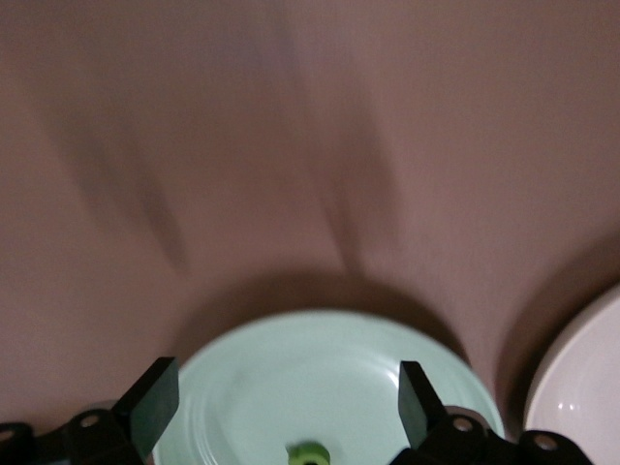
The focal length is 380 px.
> Tell me the sideways offset of the plate at pixel (289, 380) relative to the end effector.
3 mm to the left
> how much up/down does the arm need to go, in the gripper's frame, to face the plate at pixel (289, 380) straight on
(1) 24 mm up
(2) 24 mm down
(2) 24 mm down
> find the forward offset of the plate at pixel (289, 380) from the fingertips along the approach axis
(1) 23 mm
(2) 48 mm
(2) 48 mm
